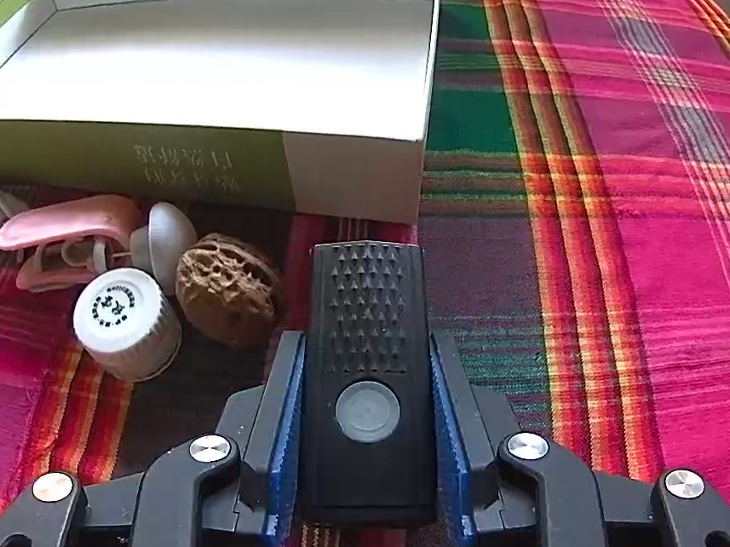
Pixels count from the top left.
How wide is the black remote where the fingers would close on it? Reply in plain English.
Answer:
2.6 centimetres, roughly.
